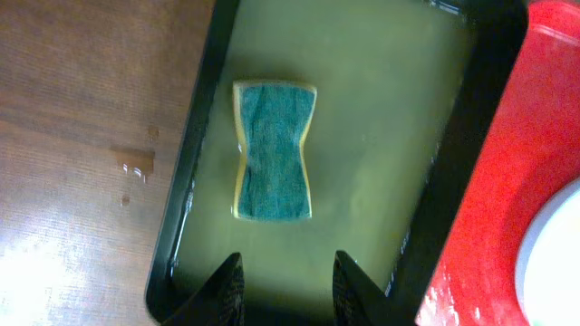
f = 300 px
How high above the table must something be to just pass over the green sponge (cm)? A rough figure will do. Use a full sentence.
Measured up from the table, the highest point of the green sponge is at 3 centimetres.
